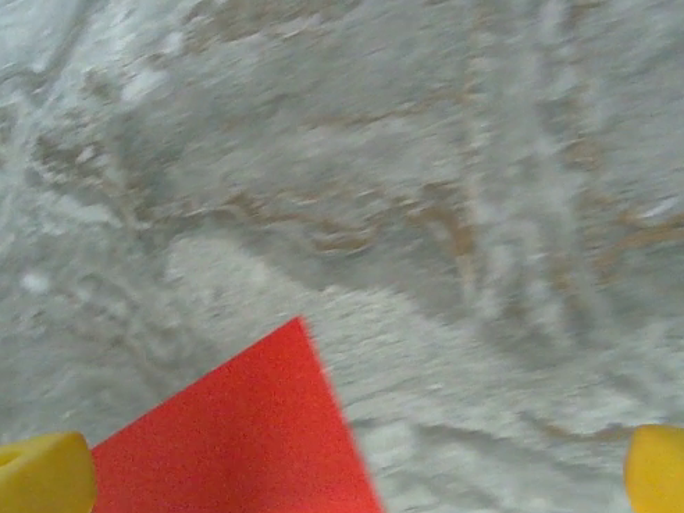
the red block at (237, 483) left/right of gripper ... Left
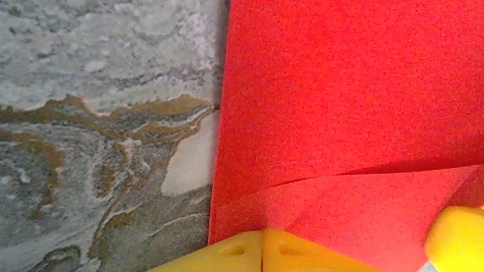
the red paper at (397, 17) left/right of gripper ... Right
